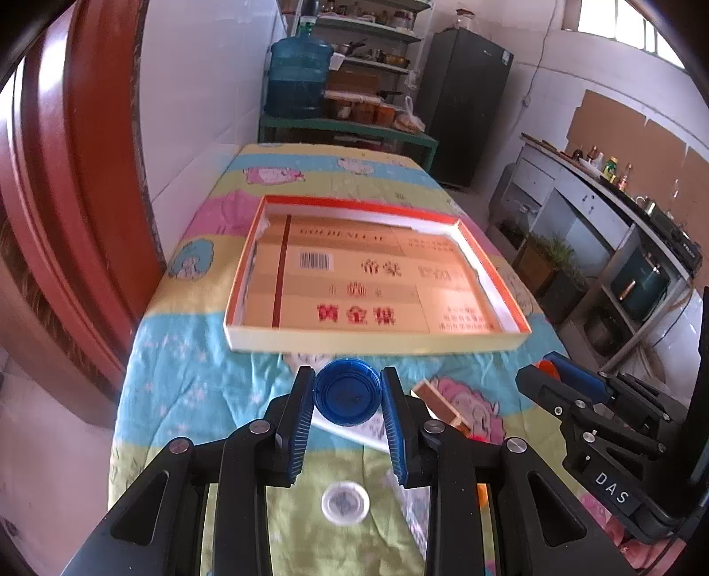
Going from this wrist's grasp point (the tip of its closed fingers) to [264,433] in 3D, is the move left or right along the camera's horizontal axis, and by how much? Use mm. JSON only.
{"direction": "left", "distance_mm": 24}

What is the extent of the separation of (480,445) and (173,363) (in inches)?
8.78

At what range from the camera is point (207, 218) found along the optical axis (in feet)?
1.112

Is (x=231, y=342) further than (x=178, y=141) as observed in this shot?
No

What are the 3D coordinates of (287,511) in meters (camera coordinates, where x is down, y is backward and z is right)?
(0.134, -0.137, -0.040)

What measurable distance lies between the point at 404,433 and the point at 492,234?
1820mm

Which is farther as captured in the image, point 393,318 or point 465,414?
point 393,318

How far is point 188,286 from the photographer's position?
24.8 centimetres

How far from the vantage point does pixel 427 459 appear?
0.065 meters

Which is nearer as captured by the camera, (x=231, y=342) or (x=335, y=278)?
(x=231, y=342)

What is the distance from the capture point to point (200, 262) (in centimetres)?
27.5

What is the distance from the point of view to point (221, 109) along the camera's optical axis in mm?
383

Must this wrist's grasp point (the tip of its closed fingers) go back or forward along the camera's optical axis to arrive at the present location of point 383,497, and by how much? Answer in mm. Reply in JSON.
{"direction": "forward", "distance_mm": 23}

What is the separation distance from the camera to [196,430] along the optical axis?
0.523 feet

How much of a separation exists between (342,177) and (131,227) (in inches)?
16.26

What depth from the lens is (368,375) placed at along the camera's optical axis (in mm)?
117

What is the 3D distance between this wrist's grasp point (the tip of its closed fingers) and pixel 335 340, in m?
0.082

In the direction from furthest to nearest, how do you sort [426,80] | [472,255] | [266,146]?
[426,80] → [266,146] → [472,255]

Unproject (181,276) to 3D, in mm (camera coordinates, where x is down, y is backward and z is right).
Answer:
(-29, -256, -183)

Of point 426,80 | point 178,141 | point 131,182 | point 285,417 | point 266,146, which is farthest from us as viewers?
point 426,80

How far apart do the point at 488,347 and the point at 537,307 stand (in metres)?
0.168

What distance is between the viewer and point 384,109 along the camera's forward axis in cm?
101.9

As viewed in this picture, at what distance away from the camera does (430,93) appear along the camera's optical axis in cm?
165.2

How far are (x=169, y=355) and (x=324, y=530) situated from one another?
18.2 cm

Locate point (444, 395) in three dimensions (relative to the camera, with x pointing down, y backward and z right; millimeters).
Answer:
(80, -218, 82)

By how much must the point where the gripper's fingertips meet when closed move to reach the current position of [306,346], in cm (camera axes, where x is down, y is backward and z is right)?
(-0.1, -8.2, -3.3)

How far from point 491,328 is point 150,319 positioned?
36.3 centimetres
